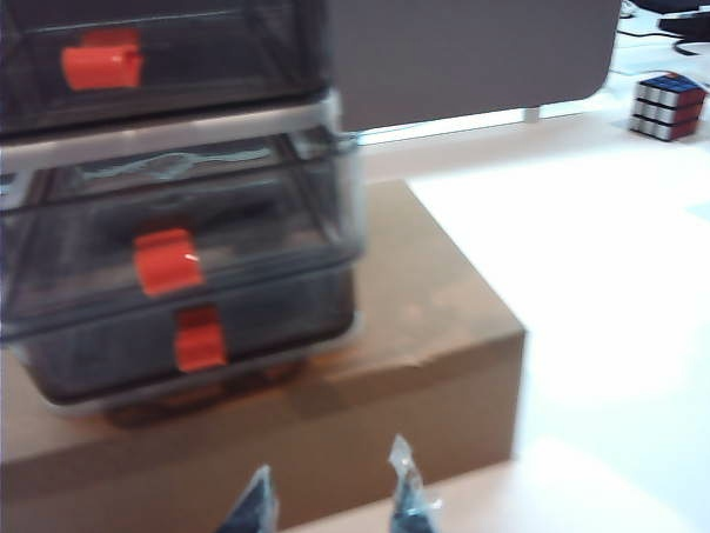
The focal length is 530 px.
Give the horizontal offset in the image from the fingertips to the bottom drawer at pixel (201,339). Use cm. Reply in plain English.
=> To line the gripper up with the bottom drawer at pixel (201,339), it needs to move 6.1 cm left.
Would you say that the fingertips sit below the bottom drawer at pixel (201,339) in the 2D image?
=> Yes.
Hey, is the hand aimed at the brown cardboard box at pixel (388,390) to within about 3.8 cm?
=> no
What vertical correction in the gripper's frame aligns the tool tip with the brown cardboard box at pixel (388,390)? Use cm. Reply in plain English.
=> The up/down move of the end effector in its own frame that lines it up with the brown cardboard box at pixel (388,390) is 8.1 cm down.
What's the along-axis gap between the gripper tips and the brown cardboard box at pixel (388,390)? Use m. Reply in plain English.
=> The brown cardboard box at pixel (388,390) lies ahead of the gripper tips, along the gripper axis, by 0.125 m.
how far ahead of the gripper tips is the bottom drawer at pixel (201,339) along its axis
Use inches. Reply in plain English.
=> To be level with the bottom drawer at pixel (201,339), the gripper must still advance 4.0 in.
